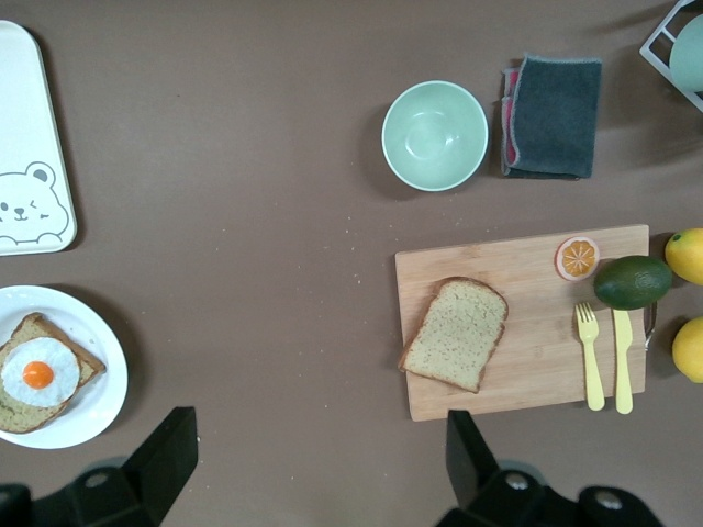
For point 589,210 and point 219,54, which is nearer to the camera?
point 219,54

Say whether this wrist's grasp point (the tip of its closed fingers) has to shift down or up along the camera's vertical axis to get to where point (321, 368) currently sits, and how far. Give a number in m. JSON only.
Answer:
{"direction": "down", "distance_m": 0.082}

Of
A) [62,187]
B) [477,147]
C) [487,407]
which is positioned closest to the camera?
[477,147]

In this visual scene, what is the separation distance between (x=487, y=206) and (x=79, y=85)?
1.717 feet

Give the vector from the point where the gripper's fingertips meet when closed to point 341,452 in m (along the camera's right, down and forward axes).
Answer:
(-0.008, 0.212, 0.449)

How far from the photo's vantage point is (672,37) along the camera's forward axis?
505 millimetres

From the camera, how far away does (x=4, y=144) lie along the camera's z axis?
0.511 meters

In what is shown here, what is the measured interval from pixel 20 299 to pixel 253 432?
1.135 ft

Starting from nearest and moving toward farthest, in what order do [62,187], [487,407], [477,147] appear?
[477,147]
[62,187]
[487,407]

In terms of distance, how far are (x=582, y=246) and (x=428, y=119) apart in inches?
10.14

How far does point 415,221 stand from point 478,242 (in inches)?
3.46

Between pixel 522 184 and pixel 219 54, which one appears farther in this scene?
pixel 522 184

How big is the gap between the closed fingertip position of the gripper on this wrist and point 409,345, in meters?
0.409

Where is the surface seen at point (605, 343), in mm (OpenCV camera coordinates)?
(343, 106, 574)

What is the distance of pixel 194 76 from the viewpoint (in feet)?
1.665

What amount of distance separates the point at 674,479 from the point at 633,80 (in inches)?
22.72

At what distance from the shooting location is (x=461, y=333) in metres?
0.550

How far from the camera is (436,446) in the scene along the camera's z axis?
24.23 inches

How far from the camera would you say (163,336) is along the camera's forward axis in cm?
57.2

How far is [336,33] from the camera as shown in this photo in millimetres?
502

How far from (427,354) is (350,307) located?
0.385ft

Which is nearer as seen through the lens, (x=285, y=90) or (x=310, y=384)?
(x=285, y=90)

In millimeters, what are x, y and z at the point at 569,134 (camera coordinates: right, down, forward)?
(259, -157, 508)

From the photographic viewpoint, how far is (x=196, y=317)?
0.567 m

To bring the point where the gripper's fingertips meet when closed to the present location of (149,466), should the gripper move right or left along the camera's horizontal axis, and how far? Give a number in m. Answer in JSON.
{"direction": "left", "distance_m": 0.045}

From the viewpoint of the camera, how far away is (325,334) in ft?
1.893

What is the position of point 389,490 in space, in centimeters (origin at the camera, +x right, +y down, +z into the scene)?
(5.2, 33.4, 62.7)
